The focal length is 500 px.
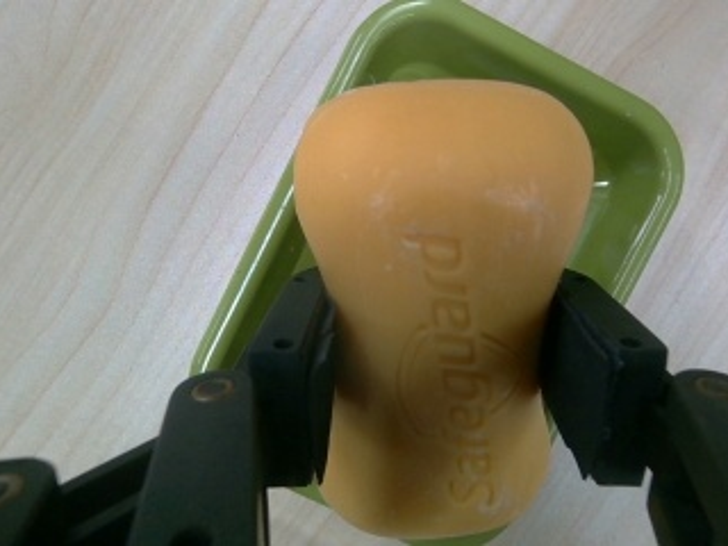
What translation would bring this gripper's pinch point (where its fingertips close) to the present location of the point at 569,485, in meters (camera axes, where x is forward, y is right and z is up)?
(0.049, 0.054, -0.064)

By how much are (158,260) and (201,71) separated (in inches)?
2.40

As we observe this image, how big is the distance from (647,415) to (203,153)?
5.51 inches

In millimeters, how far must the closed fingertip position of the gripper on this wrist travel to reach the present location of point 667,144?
73

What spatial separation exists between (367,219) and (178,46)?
11.9 cm

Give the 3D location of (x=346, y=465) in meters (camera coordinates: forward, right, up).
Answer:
(0.093, -0.003, -0.036)

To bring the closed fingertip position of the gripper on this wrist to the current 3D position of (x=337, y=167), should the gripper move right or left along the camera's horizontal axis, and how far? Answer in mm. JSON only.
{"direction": "left", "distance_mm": 19}

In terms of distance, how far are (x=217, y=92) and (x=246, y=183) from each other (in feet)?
0.098

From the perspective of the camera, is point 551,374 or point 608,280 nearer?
point 551,374

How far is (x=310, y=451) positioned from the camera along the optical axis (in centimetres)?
7.5

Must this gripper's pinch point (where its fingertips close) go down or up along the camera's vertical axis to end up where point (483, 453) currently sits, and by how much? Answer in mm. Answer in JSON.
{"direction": "down", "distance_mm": 23}

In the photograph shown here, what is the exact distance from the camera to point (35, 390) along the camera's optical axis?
6.36 inches

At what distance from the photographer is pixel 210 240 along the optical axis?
0.521 feet

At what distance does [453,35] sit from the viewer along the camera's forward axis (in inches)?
5.07

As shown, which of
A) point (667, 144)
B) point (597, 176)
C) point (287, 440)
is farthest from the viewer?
point (597, 176)

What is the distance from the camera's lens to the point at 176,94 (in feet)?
0.516

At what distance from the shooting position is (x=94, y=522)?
0.204 feet

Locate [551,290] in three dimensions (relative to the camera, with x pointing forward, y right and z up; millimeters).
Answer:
(84, 33, -3)

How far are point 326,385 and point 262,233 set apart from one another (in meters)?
0.054

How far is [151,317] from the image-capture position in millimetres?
160

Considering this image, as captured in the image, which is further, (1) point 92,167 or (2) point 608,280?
(1) point 92,167

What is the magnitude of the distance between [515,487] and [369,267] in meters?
0.048

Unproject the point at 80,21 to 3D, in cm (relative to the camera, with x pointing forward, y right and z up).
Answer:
(15.7, -8.7, 7.8)

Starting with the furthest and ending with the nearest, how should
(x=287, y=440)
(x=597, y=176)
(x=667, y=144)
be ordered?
(x=597, y=176) → (x=667, y=144) → (x=287, y=440)

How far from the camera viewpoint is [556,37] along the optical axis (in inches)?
6.11

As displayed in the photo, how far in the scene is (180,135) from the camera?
15.8cm

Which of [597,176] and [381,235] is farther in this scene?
[597,176]
